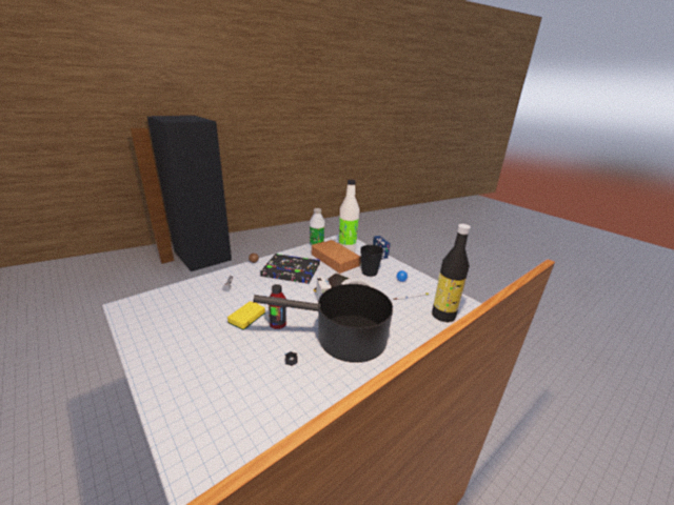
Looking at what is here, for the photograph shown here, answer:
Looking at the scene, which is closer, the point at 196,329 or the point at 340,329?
the point at 340,329

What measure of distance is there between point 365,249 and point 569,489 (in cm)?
142.7

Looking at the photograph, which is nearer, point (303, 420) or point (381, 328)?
point (303, 420)

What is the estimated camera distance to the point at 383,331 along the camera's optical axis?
83.4 centimetres

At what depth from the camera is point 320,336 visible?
880 millimetres

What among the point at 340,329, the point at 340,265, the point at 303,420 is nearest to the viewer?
the point at 303,420

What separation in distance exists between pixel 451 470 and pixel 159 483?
1217 mm

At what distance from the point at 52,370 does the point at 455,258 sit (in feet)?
7.623

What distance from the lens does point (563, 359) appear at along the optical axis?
220.1 cm

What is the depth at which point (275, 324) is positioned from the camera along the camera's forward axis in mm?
940

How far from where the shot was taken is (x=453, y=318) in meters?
1.007

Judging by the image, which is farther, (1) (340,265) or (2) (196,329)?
(1) (340,265)

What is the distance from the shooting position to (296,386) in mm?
774

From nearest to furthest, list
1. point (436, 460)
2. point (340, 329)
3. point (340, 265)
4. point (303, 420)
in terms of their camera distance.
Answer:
point (303, 420)
point (340, 329)
point (436, 460)
point (340, 265)

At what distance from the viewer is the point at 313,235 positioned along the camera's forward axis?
1378mm

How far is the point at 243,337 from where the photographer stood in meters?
0.914

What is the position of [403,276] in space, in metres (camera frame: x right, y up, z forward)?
(0.238, -0.084, 1.183)

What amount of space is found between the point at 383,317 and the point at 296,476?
1.797ft

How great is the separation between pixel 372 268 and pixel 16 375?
2167mm

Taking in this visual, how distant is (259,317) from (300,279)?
0.227 meters

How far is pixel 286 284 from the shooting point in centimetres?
115.9

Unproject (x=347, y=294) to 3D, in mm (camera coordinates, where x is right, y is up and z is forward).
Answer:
(29, -123, 980)

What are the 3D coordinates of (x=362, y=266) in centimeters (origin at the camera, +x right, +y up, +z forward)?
(9.5, -5.2, 122.3)
